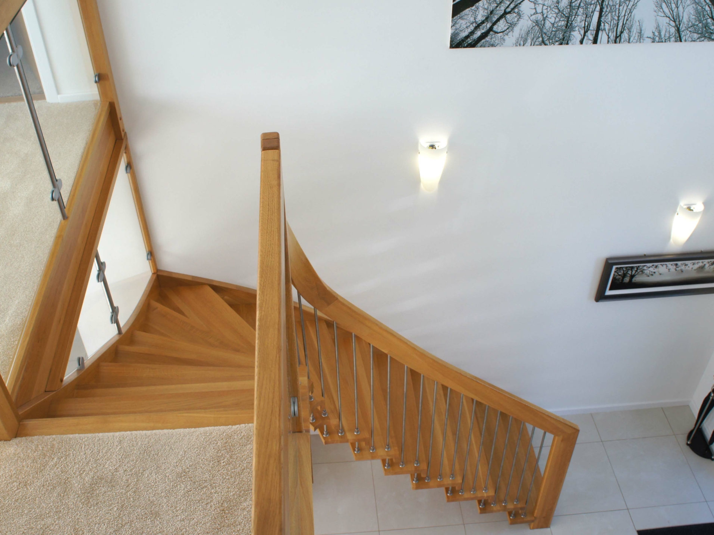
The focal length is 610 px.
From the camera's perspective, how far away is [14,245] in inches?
86.1

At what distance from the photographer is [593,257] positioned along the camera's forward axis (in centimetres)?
453

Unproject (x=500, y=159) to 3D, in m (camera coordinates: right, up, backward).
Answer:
(0.92, 0.69, -3.97)

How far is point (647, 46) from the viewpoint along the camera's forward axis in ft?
12.0

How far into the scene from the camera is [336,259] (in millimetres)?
4307

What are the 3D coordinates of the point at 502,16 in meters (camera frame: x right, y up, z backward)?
(0.81, 1.40, -3.46)

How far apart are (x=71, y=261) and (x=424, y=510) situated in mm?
3155

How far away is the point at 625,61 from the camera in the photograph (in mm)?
3694

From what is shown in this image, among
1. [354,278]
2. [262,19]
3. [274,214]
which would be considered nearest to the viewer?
[274,214]

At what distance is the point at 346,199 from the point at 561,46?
61.4 inches

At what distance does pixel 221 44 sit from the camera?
3366mm

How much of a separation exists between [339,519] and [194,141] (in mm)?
2867

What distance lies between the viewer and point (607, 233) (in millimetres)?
4401

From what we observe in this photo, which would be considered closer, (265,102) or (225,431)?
(225,431)

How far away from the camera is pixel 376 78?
141 inches

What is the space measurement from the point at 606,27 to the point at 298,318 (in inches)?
106

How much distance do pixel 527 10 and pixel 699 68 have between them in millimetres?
1167

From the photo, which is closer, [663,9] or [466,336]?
[663,9]

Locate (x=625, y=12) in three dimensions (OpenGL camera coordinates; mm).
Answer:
(1509, 1439, -3537)

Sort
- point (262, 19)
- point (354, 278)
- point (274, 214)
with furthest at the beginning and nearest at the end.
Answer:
point (354, 278), point (262, 19), point (274, 214)

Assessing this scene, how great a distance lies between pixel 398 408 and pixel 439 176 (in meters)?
1.50

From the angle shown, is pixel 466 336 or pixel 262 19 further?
pixel 466 336

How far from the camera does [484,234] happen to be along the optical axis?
4.30m
